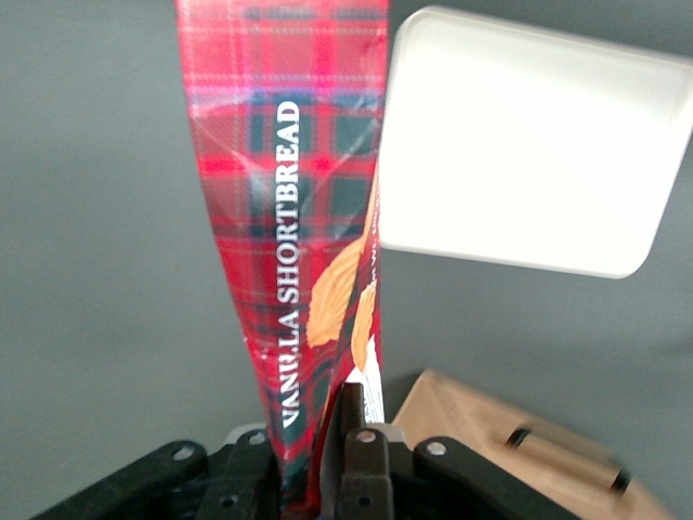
Query: Which has the larger depth value, the box located at column 293, row 217 or the spot at pixel column 422, row 476?
Result: The spot at pixel column 422, row 476.
Query: Need to know the nearer one: the spot at pixel column 223, row 200 or the spot at pixel column 585, row 389.
Result: The spot at pixel column 223, row 200.
Query: Tell me the distance from the viewpoint to the spot at pixel column 355, row 160.
Result: Approx. 8.3 centimetres.
Query: Checking: how far is the spot at pixel column 651, row 479 from my camera right now?
Result: Approx. 65.4 centimetres.
